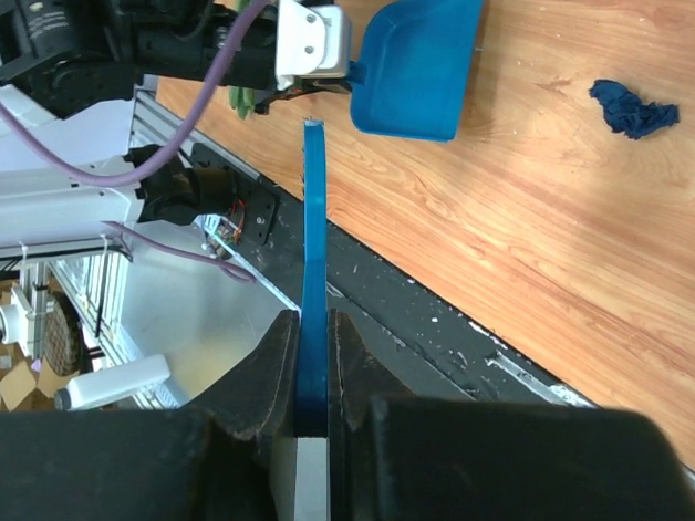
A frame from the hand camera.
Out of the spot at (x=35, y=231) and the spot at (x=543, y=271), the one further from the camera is the spot at (x=35, y=231).
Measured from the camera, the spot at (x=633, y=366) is 36.4 cm away.
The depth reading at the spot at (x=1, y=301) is 129.8 cm.
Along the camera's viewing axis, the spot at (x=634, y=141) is 34.3 cm out.
